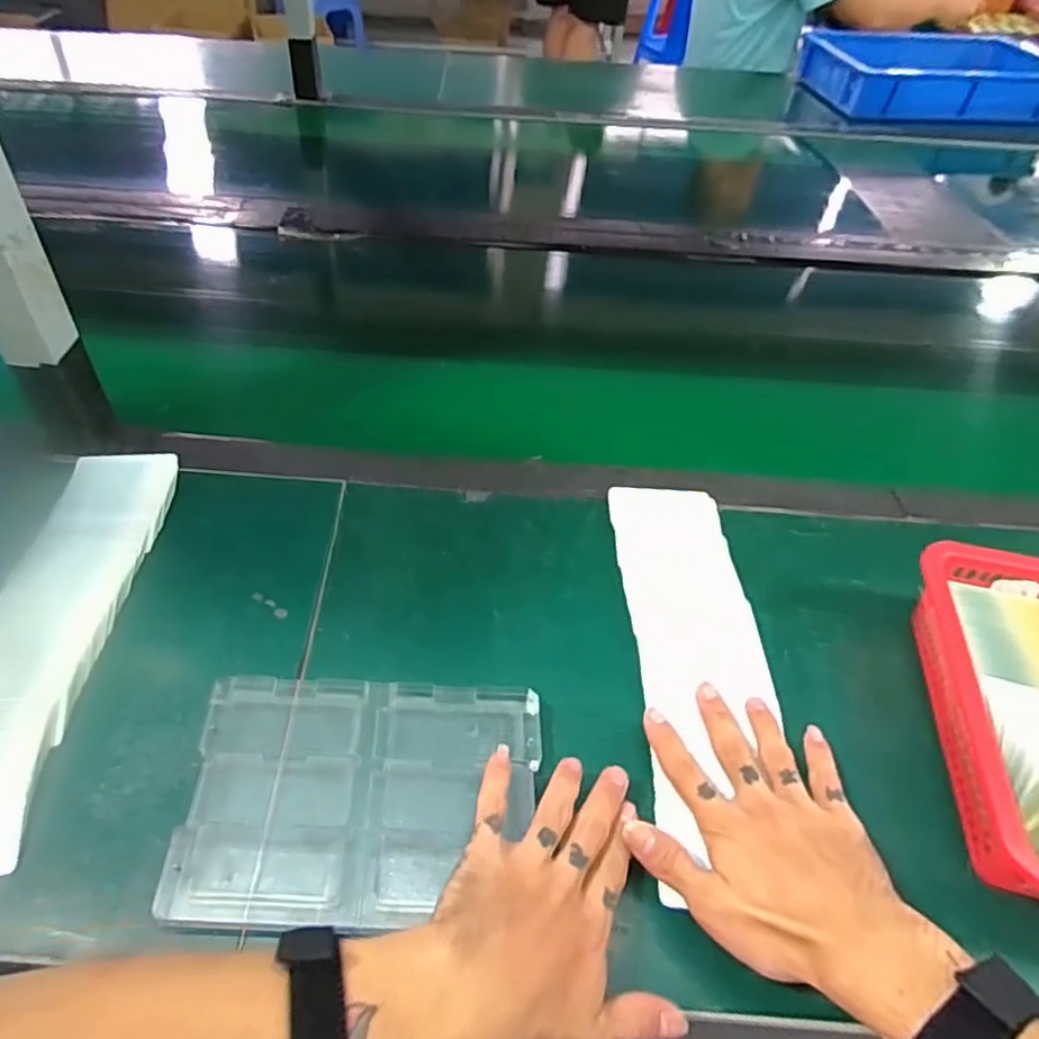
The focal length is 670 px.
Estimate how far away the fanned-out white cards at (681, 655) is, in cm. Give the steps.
Edge pixels: (652, 489), (708, 867)
True size ≈ 26.0 cm
Apparent size = √((708 - 652)² + (867 - 489)²) = 382 px
Distance = focal length · true size / apparent size = 670 · 26.0 / 382 = 45.6 cm
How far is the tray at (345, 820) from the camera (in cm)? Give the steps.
Edge pixels: (190, 803), (531, 818)
True size ≈ 19.7 cm
Apparent size = √((531 - 190)² + (818 - 803)²) = 341 px
Distance = focal length · true size / apparent size = 670 · 19.7 / 341 = 38.7 cm
